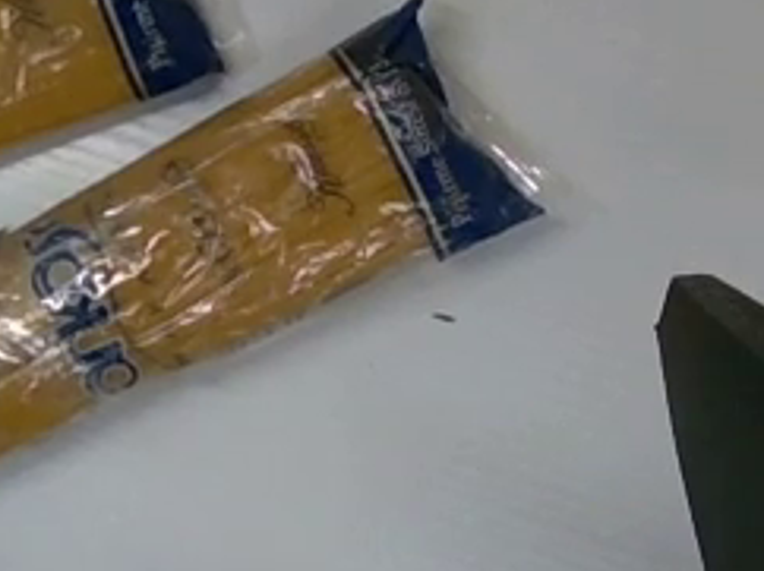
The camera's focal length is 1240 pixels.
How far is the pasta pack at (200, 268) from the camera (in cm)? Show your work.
Physical span: about 6.0 cm
Opposite edges: (140, 161), (243, 343)
Span in pixels = sqrt((243 - 140)^2 + (343 - 161)^2) = 209 px
Distance = focal length * physical span / span in pixels = 1240 * 6.0 / 209 = 35.6 cm
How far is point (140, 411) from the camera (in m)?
0.380
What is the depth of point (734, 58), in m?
0.385
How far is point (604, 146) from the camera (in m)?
0.384
